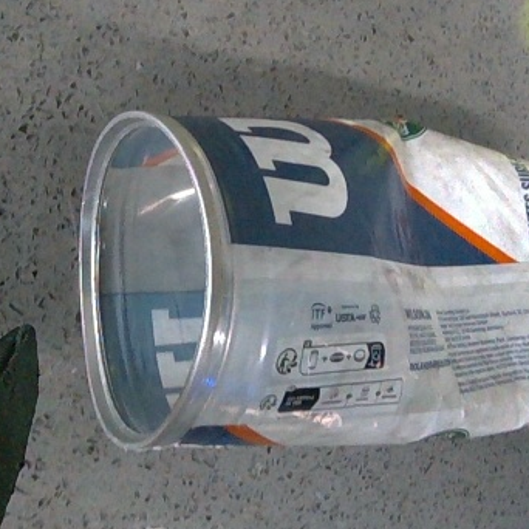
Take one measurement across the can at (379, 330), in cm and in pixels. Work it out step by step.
Physical span: about 8.5 cm
Edge pixels: (379, 122), (379, 443)
Apparent span = 443 - 122 = 321 px
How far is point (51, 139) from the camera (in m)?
0.17
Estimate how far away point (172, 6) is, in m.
0.19
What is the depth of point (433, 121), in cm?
25.7
